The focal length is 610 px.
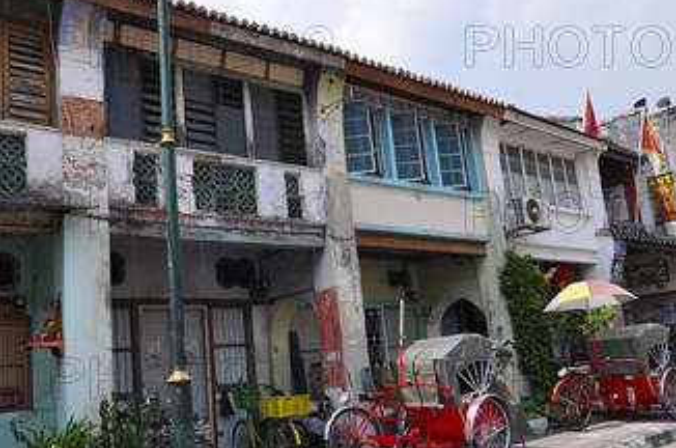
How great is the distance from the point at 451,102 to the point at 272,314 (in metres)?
5.53

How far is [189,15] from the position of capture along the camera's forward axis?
872 centimetres

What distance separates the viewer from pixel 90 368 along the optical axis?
6.74 metres

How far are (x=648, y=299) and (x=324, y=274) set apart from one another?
13629mm

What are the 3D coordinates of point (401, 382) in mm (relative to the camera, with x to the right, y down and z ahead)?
(895, 2313, 8978)

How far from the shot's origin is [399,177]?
11789mm

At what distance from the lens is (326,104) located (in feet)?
34.8

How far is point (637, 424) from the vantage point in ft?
39.3

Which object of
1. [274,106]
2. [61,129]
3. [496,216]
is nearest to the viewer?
[61,129]

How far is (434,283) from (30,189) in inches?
354

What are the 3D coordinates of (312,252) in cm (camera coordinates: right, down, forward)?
(-45, 47, 1012)

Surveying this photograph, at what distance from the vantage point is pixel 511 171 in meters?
15.0

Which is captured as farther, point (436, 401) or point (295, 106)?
point (295, 106)

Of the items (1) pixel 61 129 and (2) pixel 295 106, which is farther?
(2) pixel 295 106

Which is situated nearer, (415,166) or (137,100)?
(137,100)

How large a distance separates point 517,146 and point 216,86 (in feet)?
27.5

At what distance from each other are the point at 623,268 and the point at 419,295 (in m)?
8.52

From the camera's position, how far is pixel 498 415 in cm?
895

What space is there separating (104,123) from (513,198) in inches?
354

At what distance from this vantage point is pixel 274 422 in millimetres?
8878

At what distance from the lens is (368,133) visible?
11412 mm

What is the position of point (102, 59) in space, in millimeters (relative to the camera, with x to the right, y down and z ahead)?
(-3179, -2224, 8079)

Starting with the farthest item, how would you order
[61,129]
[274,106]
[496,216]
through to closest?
1. [496,216]
2. [274,106]
3. [61,129]
